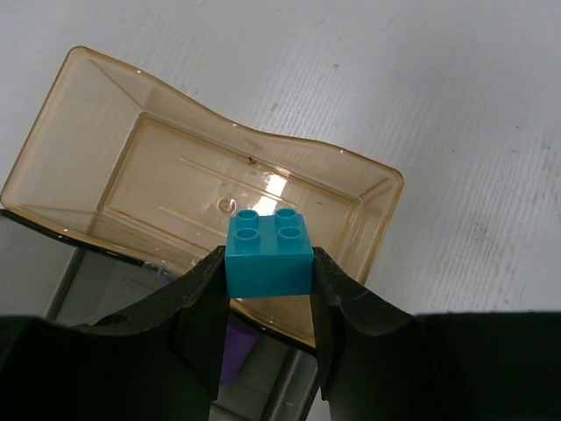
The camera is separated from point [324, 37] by 21.2 cm.
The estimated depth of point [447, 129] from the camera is 20.4 cm.
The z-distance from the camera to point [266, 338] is 19.8 cm.
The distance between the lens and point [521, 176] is 20.0 cm.
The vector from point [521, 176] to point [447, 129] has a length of 5.1 cm.
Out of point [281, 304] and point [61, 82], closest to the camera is point [61, 82].
